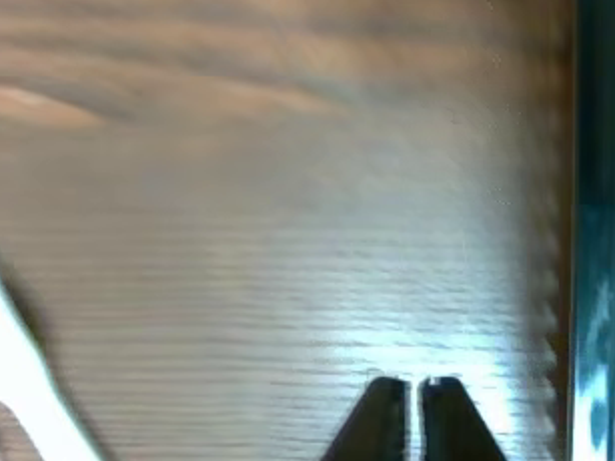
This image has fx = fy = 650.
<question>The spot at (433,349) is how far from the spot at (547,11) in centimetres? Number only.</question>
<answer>10.9</answer>
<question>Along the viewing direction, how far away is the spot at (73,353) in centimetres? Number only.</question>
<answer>23.6</answer>
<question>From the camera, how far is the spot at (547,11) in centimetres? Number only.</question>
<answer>17.2</answer>
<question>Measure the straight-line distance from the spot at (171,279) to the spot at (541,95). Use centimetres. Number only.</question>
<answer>13.0</answer>
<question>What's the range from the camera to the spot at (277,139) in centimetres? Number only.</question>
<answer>20.1</answer>
